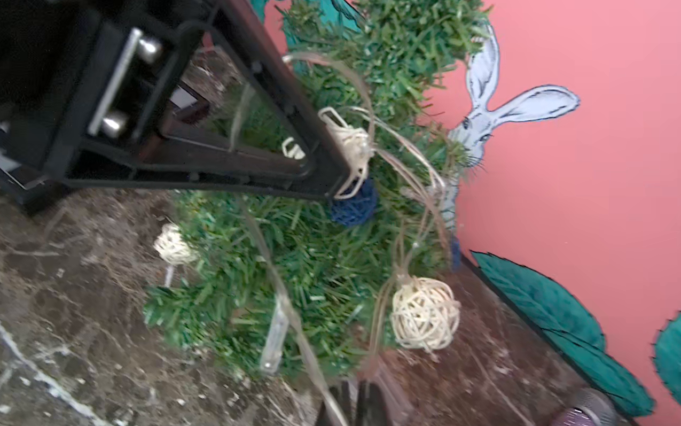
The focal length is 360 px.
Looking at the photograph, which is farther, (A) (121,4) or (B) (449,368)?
(B) (449,368)

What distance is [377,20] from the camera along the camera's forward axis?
165 mm

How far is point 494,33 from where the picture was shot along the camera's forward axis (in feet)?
1.553

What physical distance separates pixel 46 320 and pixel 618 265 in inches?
27.61

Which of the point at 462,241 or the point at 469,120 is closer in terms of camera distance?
the point at 469,120

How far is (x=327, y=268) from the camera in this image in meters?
0.172

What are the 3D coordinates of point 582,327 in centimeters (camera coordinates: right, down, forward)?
(38.4, 16.9, 56.5)

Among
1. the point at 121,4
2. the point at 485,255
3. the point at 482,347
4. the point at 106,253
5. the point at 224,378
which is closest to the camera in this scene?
the point at 121,4

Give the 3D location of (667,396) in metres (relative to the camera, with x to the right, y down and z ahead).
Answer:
(0.480, 0.249, 0.522)

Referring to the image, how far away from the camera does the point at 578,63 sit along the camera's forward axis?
0.429 metres

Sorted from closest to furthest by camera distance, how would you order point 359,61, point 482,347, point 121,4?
point 121,4, point 359,61, point 482,347

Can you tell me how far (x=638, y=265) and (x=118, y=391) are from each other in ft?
2.097

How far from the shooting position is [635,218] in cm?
45.8

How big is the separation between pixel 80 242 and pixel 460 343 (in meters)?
0.507

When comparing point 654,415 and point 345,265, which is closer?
point 345,265

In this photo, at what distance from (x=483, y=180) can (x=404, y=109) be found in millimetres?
432

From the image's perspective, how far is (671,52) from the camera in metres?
0.372

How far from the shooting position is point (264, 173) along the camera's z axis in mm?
116

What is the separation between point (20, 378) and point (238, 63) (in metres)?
0.413

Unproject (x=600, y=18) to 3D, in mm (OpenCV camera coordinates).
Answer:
(298, -208, 398)

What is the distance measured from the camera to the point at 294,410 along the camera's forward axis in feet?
1.324

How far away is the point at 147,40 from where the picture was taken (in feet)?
0.264

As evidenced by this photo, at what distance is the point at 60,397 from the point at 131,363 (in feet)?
0.196
